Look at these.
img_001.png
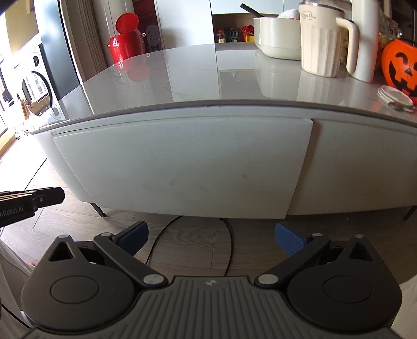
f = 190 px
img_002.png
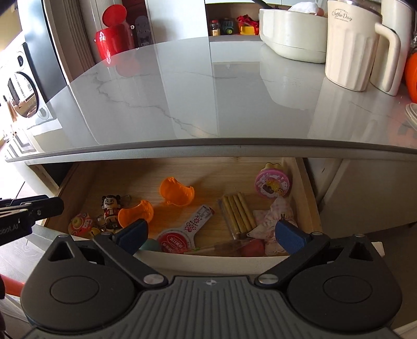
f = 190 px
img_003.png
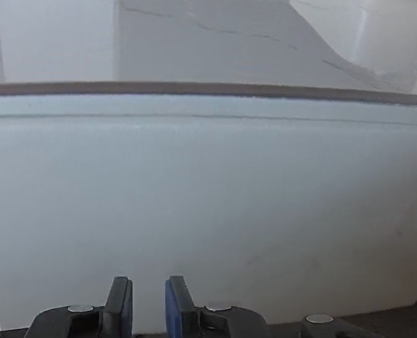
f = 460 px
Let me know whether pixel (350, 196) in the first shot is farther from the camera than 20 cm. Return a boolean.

True

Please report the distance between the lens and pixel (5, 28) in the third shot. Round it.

Around 27 cm

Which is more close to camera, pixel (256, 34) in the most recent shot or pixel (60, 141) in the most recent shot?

Pixel (60, 141) in the most recent shot

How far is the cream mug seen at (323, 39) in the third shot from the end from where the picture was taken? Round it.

Around 22 cm

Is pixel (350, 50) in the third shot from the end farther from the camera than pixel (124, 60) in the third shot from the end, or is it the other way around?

Pixel (124, 60) in the third shot from the end

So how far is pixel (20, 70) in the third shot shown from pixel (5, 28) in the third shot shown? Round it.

Around 6 cm

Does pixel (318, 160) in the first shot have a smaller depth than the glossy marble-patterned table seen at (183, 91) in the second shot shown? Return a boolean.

False

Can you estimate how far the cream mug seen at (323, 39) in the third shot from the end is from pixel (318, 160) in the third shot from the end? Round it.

Around 21 cm

